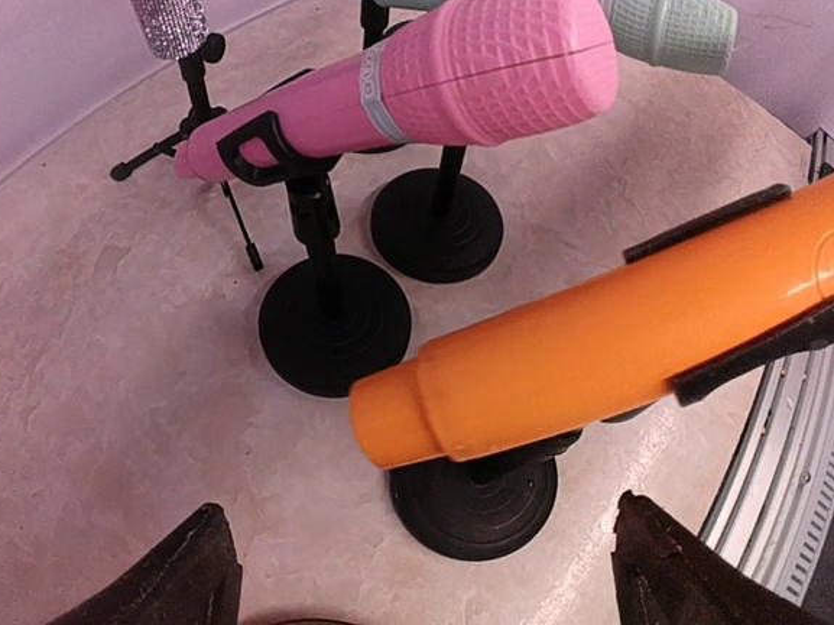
- the depth at the tripod stand at [197, 81]? Roughly is fine. Write numbers in words.
- thirty-three centimetres
- how far the pink microphone at [499, 67] from gripper fingers
Roughly is fine. Write numbers in words.
- eleven centimetres
- from the fingertips, is the orange microphone at [759, 281] under 10 centimetres away
Write 1 for yes and 0 for no.
- 1
- lateral delta fingertips to the tripod stand at [197, 81]
Roughly is fine. Write numbers in words.
- left: sixteen centimetres
